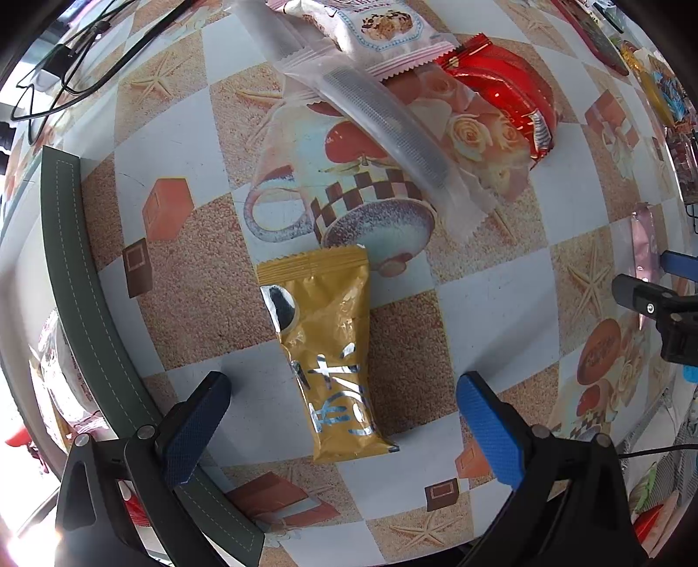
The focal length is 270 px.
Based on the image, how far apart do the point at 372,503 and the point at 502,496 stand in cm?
9.9

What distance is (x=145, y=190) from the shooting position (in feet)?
0.308

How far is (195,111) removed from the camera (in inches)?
3.42

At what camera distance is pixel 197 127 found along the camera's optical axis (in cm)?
8.9

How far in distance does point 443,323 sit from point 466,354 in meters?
0.019

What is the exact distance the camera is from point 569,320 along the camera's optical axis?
99 mm

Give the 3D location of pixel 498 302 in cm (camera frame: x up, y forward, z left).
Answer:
(-0.3, 9.9, -6.6)

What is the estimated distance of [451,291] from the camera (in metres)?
0.099

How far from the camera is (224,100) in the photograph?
0.086 metres

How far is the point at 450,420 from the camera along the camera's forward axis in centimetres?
11.0

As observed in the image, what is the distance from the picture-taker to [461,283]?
0.098 m

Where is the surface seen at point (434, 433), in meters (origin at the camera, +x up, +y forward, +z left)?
(-0.067, 0.111, -0.044)

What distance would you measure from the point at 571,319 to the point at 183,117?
0.215m
